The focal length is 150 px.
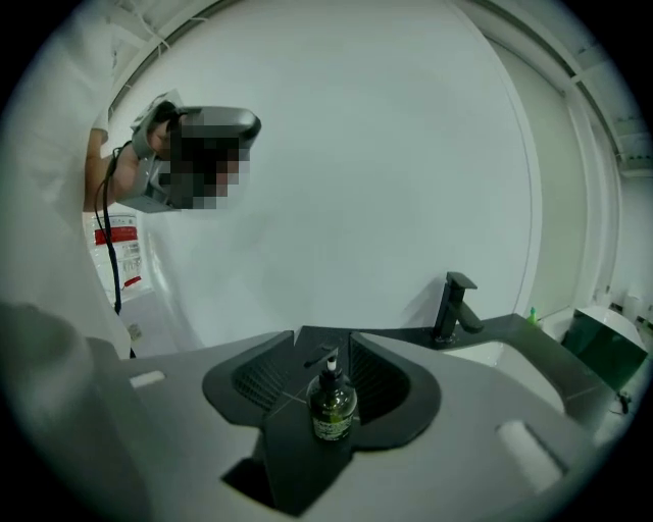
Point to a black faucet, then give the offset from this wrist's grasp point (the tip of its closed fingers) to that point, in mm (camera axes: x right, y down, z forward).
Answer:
(453,307), offset (300, 58, 182)

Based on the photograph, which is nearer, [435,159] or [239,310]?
[435,159]

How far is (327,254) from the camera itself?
38.9cm

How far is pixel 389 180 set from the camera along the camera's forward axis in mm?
336

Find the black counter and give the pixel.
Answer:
(306, 469)

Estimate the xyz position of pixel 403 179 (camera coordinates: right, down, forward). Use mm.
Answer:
(188, -194, 330)

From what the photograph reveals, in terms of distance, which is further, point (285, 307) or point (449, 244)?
point (285, 307)

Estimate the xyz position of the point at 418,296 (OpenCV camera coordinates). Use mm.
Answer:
(251, 101, 377)

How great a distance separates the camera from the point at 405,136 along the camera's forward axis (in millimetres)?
305

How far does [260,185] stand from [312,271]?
0.276m

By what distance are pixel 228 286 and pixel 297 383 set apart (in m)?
0.362

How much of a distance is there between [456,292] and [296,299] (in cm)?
41.3

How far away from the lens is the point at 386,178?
1.104 feet

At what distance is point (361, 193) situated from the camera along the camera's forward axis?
0.352 m

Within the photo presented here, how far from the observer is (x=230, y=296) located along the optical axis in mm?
455

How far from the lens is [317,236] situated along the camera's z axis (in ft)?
1.258

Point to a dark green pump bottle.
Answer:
(334,403)

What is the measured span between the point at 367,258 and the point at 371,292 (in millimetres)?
91

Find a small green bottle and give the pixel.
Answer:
(532, 317)

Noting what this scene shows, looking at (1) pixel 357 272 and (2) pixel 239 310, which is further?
(2) pixel 239 310

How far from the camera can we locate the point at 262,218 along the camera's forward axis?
39.3cm
